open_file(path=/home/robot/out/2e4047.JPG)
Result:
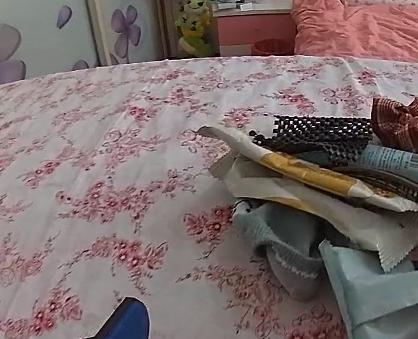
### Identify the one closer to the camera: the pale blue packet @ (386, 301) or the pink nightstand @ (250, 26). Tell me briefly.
The pale blue packet sits closer.

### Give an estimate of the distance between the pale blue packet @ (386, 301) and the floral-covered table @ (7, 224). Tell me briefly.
Estimated: 27.6 centimetres.

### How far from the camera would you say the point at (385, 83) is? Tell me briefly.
36.5 centimetres.

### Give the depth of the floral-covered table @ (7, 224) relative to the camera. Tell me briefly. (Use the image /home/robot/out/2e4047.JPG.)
Its depth is about 26.6 centimetres.

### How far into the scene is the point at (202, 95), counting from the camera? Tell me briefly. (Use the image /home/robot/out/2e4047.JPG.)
It's roughly 38.7 centimetres from the lens.

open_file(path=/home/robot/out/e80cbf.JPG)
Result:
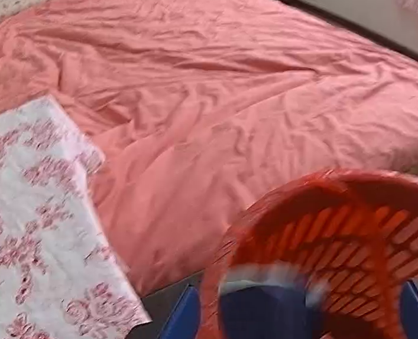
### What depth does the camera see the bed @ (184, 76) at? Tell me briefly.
It's about 97.1 centimetres away.

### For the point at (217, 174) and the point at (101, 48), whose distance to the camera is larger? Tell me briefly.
The point at (101, 48).

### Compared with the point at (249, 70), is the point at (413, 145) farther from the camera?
No

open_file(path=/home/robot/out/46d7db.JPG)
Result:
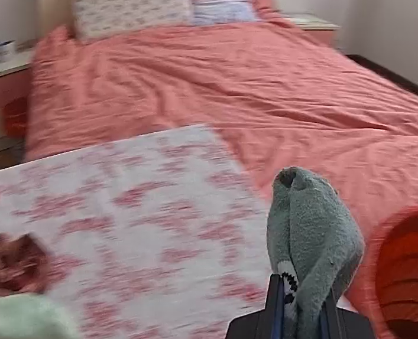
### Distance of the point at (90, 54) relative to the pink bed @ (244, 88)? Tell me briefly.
About 82.8 centimetres, straight-line.

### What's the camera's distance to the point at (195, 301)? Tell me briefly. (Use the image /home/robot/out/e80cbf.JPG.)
Roughly 11.1 centimetres.

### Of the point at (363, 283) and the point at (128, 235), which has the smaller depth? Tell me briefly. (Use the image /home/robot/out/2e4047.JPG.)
The point at (363, 283) sits closer.

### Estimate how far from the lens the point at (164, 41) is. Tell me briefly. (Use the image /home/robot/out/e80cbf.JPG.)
It's 116.8 centimetres away.

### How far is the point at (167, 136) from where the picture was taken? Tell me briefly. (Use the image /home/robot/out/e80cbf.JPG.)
About 75.1 centimetres from the camera.

